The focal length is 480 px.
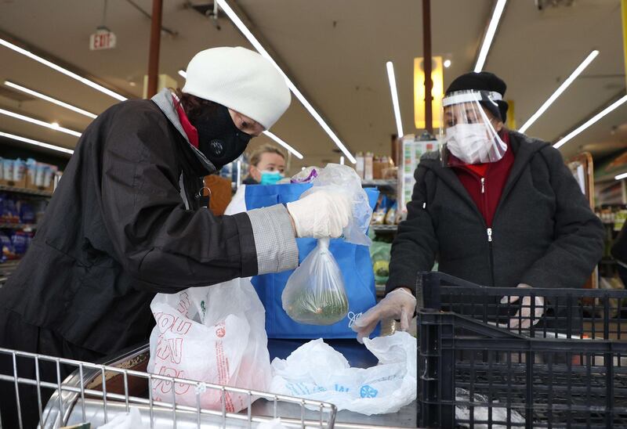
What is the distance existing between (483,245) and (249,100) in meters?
1.07

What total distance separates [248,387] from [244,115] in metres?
0.68

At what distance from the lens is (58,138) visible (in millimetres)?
14086

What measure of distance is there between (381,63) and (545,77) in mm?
3323

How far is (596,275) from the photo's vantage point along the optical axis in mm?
5328

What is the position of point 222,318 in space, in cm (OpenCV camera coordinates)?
(-20, 23, 105)

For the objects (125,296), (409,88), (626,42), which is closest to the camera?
(125,296)

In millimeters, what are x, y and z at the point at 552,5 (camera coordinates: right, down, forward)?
(3222, -2820, 6469)

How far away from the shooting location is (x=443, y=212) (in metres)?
1.88

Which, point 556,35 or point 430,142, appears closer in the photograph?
point 430,142

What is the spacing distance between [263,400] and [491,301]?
2.01ft

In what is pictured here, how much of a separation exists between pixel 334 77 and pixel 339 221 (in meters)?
8.64

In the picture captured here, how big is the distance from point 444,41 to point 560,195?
6695 mm

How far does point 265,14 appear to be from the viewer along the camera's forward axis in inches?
267

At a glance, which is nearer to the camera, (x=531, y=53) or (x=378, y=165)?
(x=378, y=165)

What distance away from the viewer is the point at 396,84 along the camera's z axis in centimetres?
973

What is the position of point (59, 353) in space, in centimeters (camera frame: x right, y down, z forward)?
(-61, 33, 115)

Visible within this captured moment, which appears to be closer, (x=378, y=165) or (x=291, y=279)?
(x=291, y=279)

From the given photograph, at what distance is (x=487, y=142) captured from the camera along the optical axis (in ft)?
6.20

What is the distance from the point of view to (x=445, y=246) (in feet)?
6.24

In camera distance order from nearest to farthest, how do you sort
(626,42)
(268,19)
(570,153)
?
(626,42) < (268,19) < (570,153)

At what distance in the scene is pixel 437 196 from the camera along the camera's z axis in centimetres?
192

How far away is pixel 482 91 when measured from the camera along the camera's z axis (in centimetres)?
186
